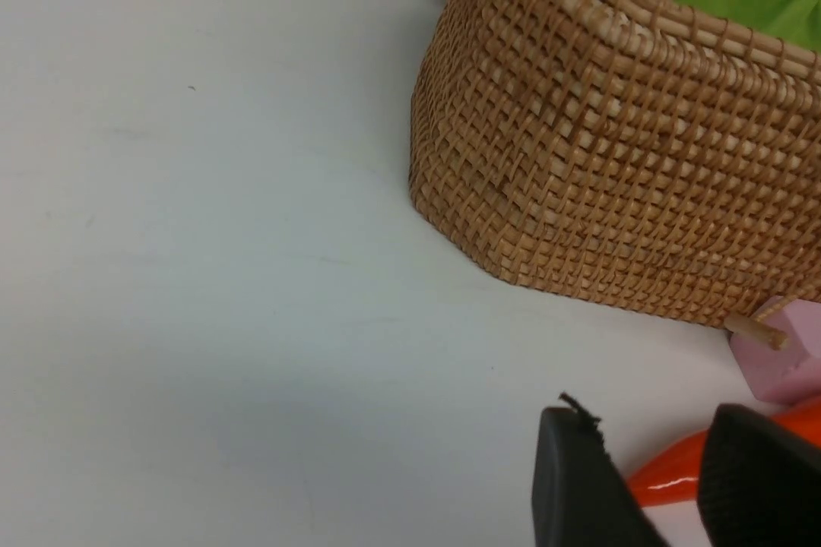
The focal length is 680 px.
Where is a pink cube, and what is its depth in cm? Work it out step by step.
Pixel: (793, 373)
Endpoints: (778, 311), (819, 394)
Apparent span = √((819 − 778)² + (394 − 311)²) = 93 px
True span ≈ 3.9 cm
Depth = focal length × true span ÷ apparent span = 680 × 3.9 ÷ 93 = 28.5 cm
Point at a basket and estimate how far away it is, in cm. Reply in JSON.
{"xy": [635, 134], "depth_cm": 25.6}
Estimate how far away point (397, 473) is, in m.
0.229
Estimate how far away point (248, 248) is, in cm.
28.1
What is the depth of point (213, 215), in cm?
28.9
